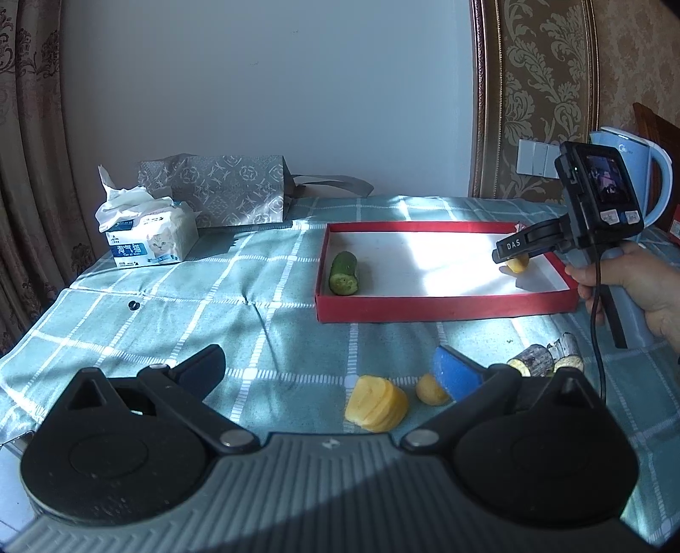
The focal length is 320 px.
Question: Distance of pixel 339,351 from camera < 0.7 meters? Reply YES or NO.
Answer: YES

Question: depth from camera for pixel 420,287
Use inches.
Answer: ~14.4 inches

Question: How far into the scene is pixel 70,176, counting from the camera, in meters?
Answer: ~0.802 meters

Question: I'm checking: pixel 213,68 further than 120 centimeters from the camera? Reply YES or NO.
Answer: NO

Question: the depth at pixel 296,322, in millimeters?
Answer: ~325 millimeters

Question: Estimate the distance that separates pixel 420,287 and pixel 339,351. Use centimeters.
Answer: ~13.6 centimeters

